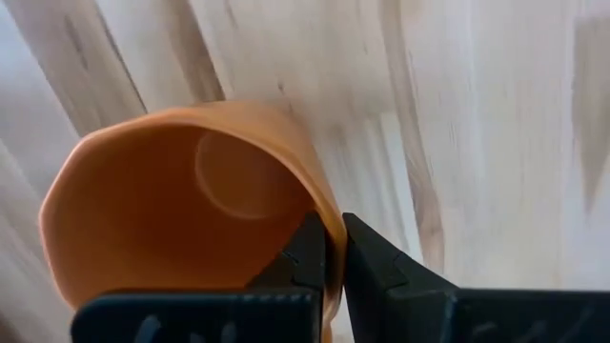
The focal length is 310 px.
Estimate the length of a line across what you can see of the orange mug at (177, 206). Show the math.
True span ≈ 8.6 cm
Endpoints: (48, 192), (343, 225)
Span in the image = sqrt((343 - 48)^2 + (225 - 192)^2) = 297 px
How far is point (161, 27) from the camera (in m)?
0.15
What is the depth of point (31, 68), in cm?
15.8
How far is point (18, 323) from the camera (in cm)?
21.8
